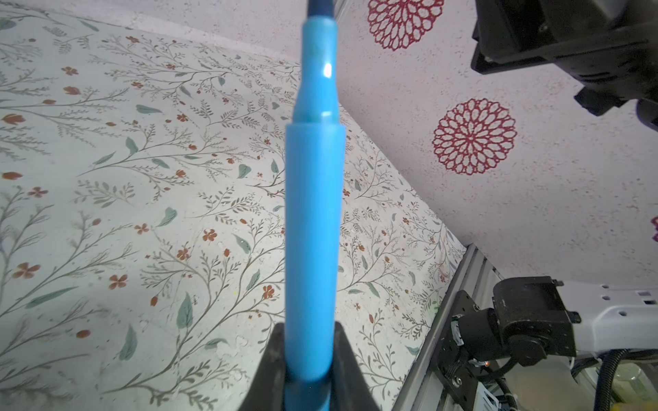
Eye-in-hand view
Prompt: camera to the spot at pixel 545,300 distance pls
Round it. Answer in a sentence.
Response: Along the camera's viewing axis, the spot at pixel 545,300 is 0.29 m out.

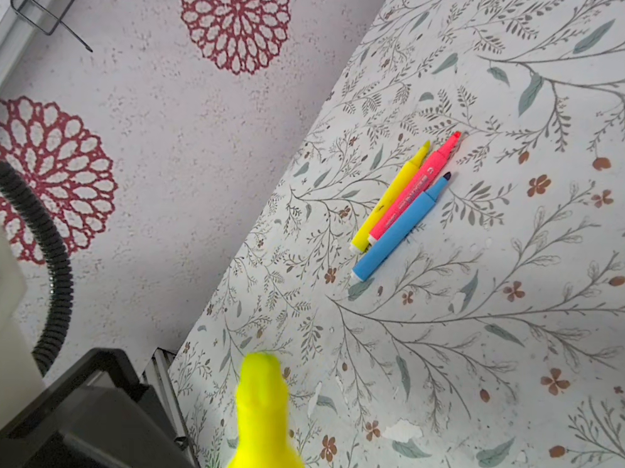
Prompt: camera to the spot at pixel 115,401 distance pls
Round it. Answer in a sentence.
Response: Along the camera's viewing axis, the spot at pixel 115,401 is 0.13 m out.

